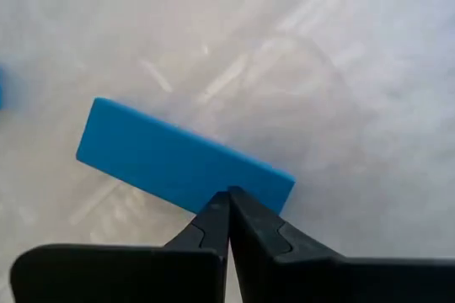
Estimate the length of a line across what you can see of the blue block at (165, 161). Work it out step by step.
Physical size ≈ 8.9 cm
Edge pixels: (85, 128), (280, 208)
Size in the image = √((280 − 85)² + (208 − 128)²) = 211 px
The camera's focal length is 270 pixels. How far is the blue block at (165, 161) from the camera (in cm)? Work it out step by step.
Distance = focal length × physical size ÷ size in the image = 270 × 8.9 ÷ 211 = 11.4 cm
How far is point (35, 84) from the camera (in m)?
0.135
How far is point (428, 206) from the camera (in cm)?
11.0
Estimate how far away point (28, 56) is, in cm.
13.4
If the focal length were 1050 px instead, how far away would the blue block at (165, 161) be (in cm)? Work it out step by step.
Distance = focal length × physical size ÷ size in the image = 1050 × 8.9 ÷ 211 = 44.3 cm
